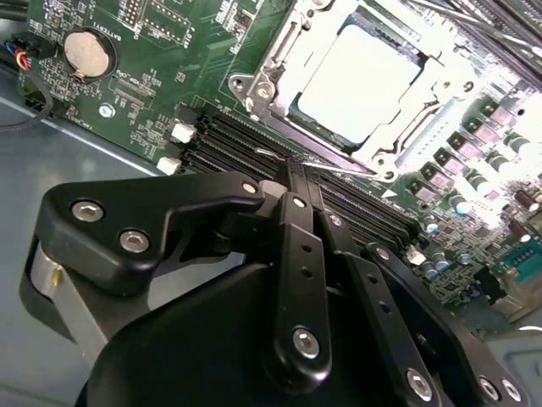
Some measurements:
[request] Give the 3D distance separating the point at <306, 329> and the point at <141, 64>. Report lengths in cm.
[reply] Roughly 14.7 centimeters.
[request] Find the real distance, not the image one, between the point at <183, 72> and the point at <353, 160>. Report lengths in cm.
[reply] I get 9.6 centimeters.
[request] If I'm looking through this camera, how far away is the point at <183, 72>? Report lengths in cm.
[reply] The camera is 16.0 centimeters from the point at <183, 72>.
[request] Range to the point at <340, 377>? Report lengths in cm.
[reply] Roughly 6.7 centimeters from the viewpoint.
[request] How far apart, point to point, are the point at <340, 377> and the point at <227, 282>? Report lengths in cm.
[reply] Estimated: 3.1 centimeters.
